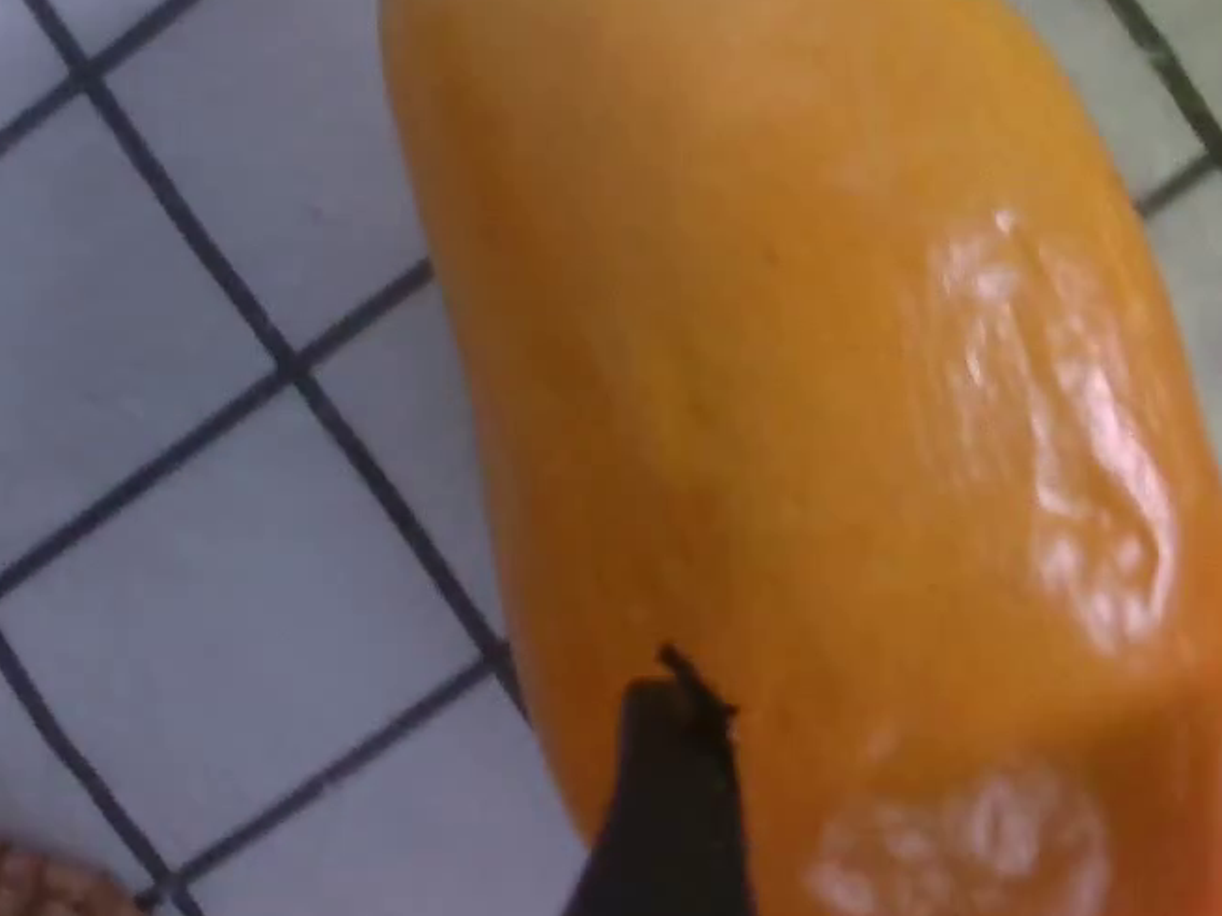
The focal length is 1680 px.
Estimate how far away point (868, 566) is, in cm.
12.6
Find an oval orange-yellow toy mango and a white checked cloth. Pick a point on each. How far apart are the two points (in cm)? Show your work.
Oval orange-yellow toy mango: at (825, 396), depth ≈ 12.6 cm
White checked cloth: at (23, 342), depth ≈ 20.1 cm
Gap in the image plane ≈ 8.1 cm
Depth gap = 20.1 - 12.6 = 7.5 cm
Total distance = √(gap in the image plane² + depth gap²) = √(8.1² + 7.5²) = 11.0 cm
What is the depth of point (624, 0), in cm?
13.3
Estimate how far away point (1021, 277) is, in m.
0.127
